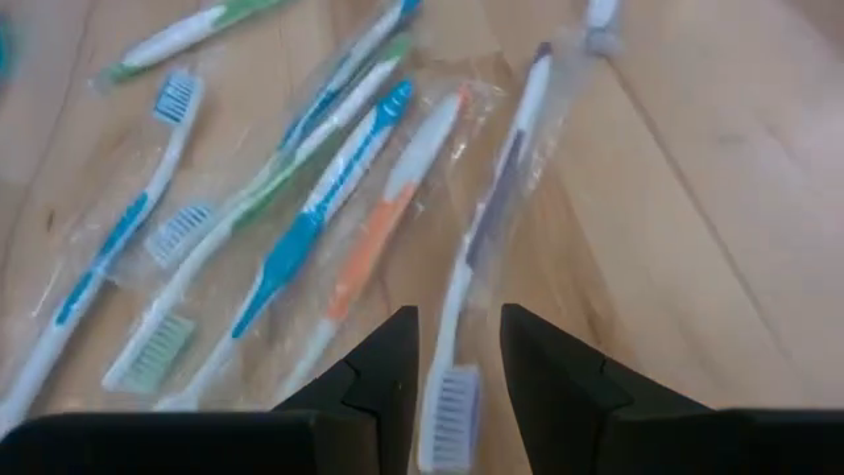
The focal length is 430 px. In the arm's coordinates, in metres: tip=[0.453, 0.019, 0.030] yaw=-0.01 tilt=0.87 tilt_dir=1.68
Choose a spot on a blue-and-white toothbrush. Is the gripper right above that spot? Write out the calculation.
Blue-and-white toothbrush: at (285, 259)
Going straight down, the gripper lands at: (472, 355)
Offset right in the picture ≈ -0.068 m
Offset up in the picture ≈ 0.036 m
Picture right, in the arm's axes = (cos(yaw), sin(yaw)) = (cos(-0.01), sin(-0.01)) = (1.000, -0.010)
Picture up, in the arm's axes = (-sin(yaw), cos(yaw)) = (0.010, 1.000)
Move = offset right × picture right + offset up × picture up = -0.068 × (1.000, -0.010) + 0.036 × (0.010, 1.000) = (-0.068, 0.037) m
New position = tip + move = (0.453, 0.019) + (-0.068, 0.037) = (0.385, 0.056) m
Length of the move = √((-0.068)² + 0.037²) = 0.077 m
Lined up (within 0.02 m)? 0.077 ≥ 0.02, so no
